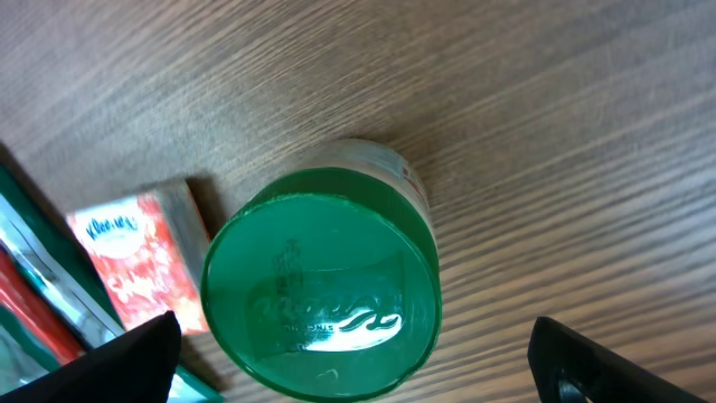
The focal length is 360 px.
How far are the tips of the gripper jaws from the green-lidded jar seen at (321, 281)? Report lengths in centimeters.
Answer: 1.6 centimeters, roughly.
